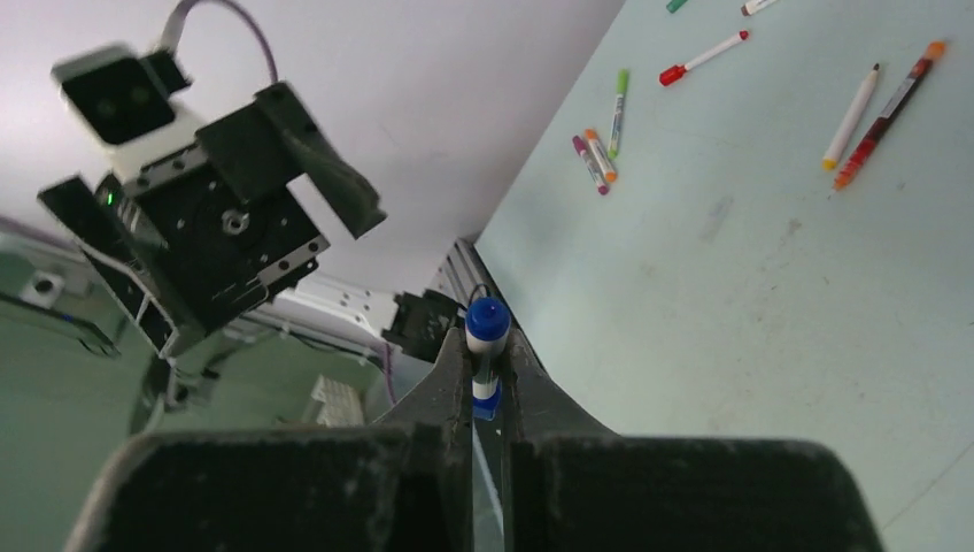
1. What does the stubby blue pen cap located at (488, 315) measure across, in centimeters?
It measures about 1.1 cm.
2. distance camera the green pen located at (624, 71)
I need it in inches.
Around 26.6 in.
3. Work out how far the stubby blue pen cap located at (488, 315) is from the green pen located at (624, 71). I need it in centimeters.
It's about 65.4 cm.
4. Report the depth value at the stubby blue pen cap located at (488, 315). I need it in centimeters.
The camera is 12.0 cm from the stubby blue pen cap located at (488, 315).
